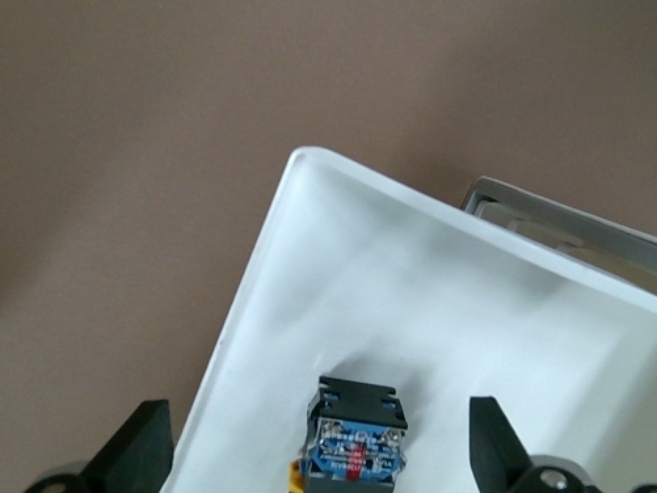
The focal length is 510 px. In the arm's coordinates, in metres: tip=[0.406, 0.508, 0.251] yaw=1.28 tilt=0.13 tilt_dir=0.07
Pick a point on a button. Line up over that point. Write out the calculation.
Button: pixel (353, 449)
Spot straight below the gripper: (320, 350)
Gap right in the picture ≈ 0.012 m
Gap up in the picture ≈ -0.029 m
Picture right, in the arm's axes = (cos(yaw), sin(yaw)) = (cos(1.28), sin(1.28)) = (0.287, 0.958)
Picture up, in the arm's axes = (-sin(yaw), cos(yaw)) = (-0.958, 0.287)
Move = gap right · picture right + gap up · picture up = 0.012 · (0.287, 0.958) + (-0.029) · (-0.958, 0.287) = (0.031, 0.003) m
Target = tip + move = (0.406, 0.508) + (0.031, 0.003) = (0.437, 0.511) m
Distance to move = √(0.031² + 0.003²) = 0.031 m
Lined up before moving (within 0.02 m)? 0.031 ≥ 0.02, so no
